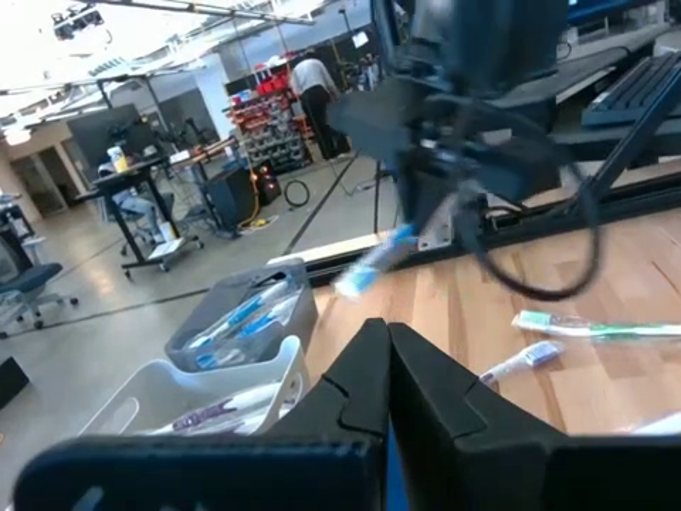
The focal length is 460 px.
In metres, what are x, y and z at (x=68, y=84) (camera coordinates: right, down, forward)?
(-2.938, -1.849, 4.962)

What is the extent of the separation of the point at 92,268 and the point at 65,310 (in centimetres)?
92.9

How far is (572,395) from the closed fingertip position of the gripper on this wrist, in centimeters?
32.6

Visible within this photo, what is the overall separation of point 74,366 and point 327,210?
2.296 m

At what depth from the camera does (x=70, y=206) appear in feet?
17.740

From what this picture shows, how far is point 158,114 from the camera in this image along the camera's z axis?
5.087 m

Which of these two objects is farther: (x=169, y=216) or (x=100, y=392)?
(x=169, y=216)

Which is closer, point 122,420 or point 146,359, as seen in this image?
point 122,420

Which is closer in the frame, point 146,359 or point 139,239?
point 146,359

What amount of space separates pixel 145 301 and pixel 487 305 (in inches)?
139.35

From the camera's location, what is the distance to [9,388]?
2820 mm

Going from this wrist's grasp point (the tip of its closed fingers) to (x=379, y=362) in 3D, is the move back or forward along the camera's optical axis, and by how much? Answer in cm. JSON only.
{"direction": "back", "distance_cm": 2.8}

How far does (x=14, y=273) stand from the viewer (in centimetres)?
388.5

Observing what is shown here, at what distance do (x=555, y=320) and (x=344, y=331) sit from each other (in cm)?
25.0

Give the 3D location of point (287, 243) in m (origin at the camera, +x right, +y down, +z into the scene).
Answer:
(-0.429, -0.098, 3.725)

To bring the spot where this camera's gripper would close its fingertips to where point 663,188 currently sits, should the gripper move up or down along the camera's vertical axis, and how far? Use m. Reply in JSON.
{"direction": "up", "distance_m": 0.111}

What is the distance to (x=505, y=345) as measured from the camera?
45.1cm

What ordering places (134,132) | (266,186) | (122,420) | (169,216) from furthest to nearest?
(266,186), (169,216), (134,132), (122,420)

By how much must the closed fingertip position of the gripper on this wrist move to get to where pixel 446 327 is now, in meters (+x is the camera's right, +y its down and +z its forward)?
(0.108, 0.061, 0.408)

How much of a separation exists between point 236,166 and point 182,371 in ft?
14.008

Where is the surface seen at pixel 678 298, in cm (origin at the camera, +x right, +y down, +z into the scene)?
(32.1, 4.1, 42.8)

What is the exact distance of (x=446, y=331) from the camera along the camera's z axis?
509 mm

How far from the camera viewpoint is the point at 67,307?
414.4 cm

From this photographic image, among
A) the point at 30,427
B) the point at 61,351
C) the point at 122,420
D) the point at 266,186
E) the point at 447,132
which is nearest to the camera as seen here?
the point at 447,132

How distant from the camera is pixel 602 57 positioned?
1.006 metres

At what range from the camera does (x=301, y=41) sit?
5.023 m

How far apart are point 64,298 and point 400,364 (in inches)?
196.64
